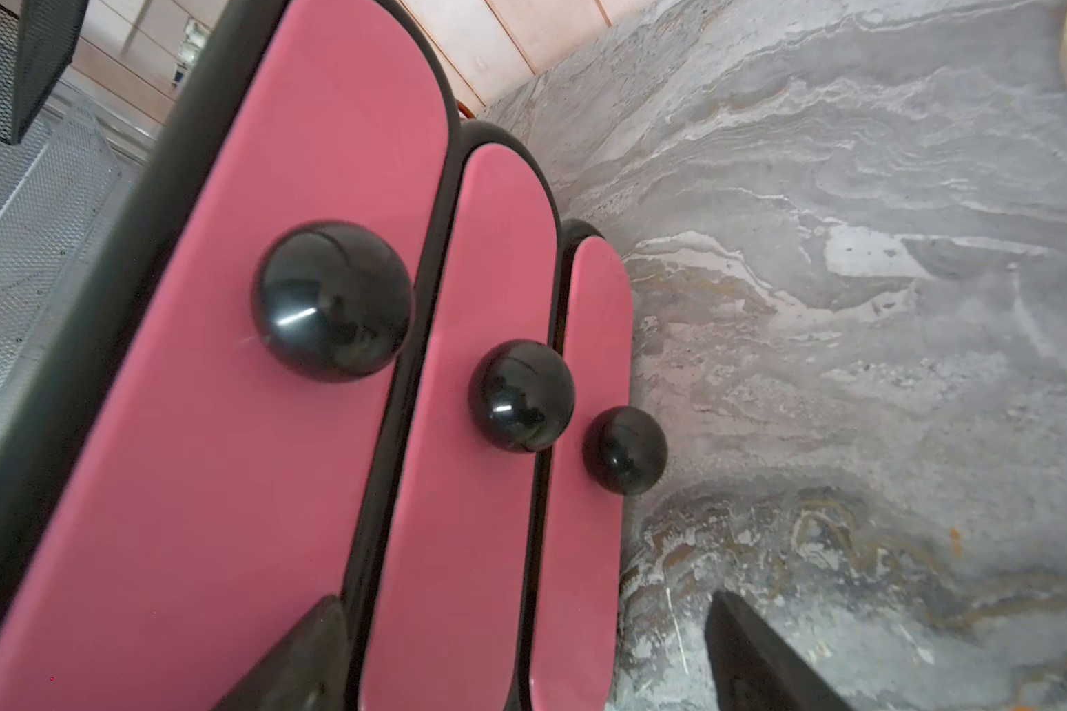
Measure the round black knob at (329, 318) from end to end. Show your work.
Real size ≈ 2.9 cm
Edge pixels: (323, 380), (340, 223)
Apparent size = √((340 - 323)² + (380 - 223)²) = 158 px
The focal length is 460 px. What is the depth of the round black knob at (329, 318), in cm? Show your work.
Depth = focal length · real size / apparent size = 460 · 2.9 / 158 = 8.4 cm
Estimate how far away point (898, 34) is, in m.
0.199
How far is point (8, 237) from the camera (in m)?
0.459
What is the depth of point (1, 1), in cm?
44.8
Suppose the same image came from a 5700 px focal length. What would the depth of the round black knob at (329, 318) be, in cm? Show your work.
Depth = focal length · real size / apparent size = 5700 · 2.9 / 158 = 104.6 cm
